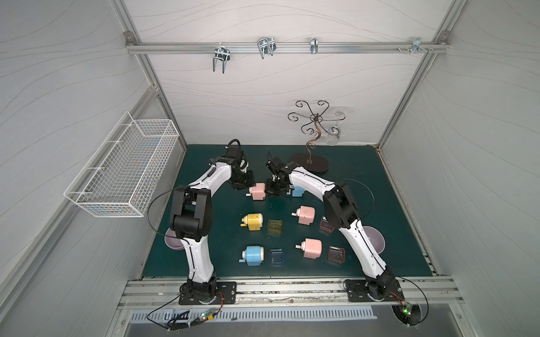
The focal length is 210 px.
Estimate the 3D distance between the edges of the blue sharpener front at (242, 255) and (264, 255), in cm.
8.4
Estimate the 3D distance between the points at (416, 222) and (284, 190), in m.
0.65
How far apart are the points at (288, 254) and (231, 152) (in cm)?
47.3
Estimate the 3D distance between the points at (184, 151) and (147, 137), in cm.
42.3
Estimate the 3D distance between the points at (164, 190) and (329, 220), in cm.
82.0
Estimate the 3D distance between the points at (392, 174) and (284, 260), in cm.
79.5
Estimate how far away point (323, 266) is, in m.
0.82
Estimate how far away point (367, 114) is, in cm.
111.7
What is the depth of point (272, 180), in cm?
94.9
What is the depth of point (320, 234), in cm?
90.1
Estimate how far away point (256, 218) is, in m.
0.86
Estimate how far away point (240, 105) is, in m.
1.07
